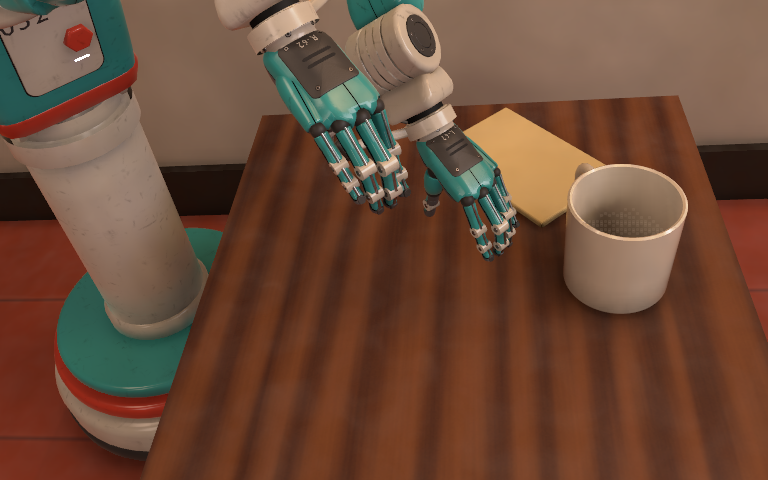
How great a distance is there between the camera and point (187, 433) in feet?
2.069

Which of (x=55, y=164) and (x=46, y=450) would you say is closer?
(x=55, y=164)

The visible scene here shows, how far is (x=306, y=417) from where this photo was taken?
2.062 ft

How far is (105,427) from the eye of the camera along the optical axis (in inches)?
42.26

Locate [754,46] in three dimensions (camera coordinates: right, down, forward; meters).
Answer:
(0.610, -0.319, 1.196)

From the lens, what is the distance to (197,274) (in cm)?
110.6

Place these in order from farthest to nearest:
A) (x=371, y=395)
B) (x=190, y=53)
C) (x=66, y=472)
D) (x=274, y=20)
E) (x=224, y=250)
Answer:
(x=190, y=53) → (x=66, y=472) → (x=224, y=250) → (x=371, y=395) → (x=274, y=20)

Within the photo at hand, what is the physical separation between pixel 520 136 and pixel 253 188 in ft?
1.057

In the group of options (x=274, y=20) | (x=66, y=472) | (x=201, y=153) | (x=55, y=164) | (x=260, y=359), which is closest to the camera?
(x=274, y=20)

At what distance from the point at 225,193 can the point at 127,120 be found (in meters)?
0.618

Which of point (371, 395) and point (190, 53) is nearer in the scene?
point (371, 395)

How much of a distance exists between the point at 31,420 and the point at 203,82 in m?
0.657

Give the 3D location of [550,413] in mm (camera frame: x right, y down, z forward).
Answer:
(139, 144, 605)

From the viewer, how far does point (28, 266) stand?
4.907 feet

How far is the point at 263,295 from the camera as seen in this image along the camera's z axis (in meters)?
0.736

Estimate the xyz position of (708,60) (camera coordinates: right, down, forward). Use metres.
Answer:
(0.545, -0.302, 1.221)

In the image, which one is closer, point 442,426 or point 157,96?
point 442,426

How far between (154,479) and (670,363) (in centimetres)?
44.8

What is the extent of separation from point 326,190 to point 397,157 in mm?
400

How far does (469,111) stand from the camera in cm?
92.1

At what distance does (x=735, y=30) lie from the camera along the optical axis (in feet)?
3.869

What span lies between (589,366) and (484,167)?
0.199 metres

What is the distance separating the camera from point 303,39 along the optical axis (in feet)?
1.409
